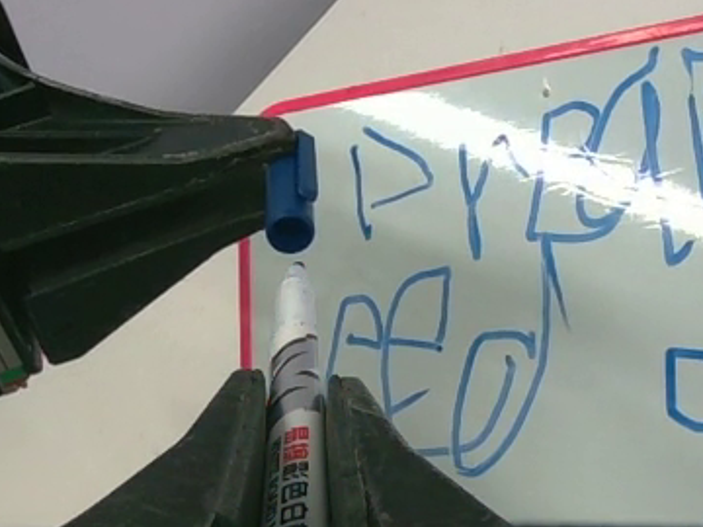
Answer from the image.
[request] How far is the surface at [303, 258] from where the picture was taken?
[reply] about 368 millimetres
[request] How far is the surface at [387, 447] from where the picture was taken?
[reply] about 106 millimetres
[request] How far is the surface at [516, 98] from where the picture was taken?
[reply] about 326 millimetres
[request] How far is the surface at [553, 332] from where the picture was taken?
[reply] about 312 millimetres
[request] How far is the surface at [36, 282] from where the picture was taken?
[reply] about 205 millimetres
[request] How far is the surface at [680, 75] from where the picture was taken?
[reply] about 298 millimetres
